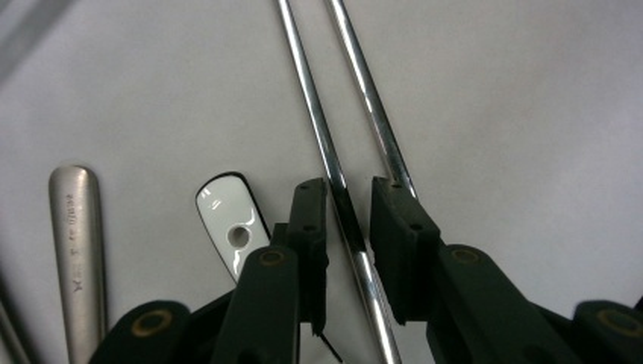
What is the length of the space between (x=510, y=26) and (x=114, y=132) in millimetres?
137

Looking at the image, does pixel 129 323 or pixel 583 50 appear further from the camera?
pixel 583 50

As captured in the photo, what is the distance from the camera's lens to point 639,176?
0.123 m

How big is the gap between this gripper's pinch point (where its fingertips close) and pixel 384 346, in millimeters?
52

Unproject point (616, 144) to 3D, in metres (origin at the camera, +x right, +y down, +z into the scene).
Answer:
(0.110, -0.014, 0.121)

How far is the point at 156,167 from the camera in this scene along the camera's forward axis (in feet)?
0.338

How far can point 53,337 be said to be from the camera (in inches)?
4.02

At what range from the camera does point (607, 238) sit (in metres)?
0.122

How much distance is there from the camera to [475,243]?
0.381ft

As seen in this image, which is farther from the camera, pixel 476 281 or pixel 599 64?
pixel 599 64

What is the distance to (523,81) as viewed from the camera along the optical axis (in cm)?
11.5

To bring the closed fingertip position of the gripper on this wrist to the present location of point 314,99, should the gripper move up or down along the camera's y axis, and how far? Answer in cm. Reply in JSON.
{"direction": "up", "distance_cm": 3.3}

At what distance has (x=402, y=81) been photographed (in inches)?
4.35

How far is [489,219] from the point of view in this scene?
11.6 centimetres

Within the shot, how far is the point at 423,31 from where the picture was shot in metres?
0.111

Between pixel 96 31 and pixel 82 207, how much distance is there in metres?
0.054

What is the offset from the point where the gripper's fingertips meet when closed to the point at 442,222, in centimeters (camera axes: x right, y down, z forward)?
(3.2, 0.8, 0.2)

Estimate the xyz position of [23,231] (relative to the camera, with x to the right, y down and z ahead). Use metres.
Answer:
(-0.091, 0.015, 0.100)

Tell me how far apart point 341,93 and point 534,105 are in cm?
7.0

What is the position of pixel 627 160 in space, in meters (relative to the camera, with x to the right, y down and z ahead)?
(0.115, -0.008, 0.122)

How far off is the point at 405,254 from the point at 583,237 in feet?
0.311

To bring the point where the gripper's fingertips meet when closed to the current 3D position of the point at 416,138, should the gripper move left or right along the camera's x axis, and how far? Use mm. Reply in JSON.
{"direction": "right", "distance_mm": 22}

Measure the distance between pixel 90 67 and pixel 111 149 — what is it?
26 millimetres

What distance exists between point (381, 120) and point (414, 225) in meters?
0.049
